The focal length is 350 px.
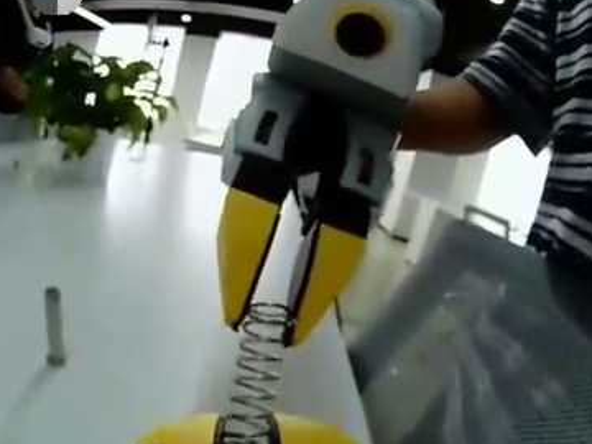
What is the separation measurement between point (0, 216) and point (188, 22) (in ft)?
16.37

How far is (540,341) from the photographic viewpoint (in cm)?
19.4

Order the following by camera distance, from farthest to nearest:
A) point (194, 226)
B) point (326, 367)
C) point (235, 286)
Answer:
point (194, 226) > point (326, 367) > point (235, 286)

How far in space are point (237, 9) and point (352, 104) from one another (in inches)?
190.48

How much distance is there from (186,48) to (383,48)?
16.717 feet

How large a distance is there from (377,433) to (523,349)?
5.49 inches

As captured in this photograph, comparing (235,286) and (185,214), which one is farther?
(185,214)

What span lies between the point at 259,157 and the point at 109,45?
5.57 metres

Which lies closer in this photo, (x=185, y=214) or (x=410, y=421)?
(x=410, y=421)

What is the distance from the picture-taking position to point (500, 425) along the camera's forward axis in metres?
0.18

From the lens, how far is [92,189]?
2.144ft

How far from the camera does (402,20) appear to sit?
14.1cm

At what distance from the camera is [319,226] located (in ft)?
0.43

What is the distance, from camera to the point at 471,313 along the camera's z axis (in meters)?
0.26

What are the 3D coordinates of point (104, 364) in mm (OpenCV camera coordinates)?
(-136, 101, 206)

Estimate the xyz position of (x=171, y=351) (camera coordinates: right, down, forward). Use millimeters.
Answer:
(-97, 101, 248)

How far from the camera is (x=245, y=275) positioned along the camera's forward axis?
4.39 inches

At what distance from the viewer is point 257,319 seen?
0.389ft

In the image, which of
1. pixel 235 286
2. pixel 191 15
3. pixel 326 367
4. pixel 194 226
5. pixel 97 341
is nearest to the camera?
pixel 235 286

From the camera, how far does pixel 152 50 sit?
6.979ft

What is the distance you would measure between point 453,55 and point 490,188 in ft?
5.71

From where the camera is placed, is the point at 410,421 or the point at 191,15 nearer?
the point at 410,421

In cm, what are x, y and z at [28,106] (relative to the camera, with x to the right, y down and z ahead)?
(-60.7, -29.2, 60.3)
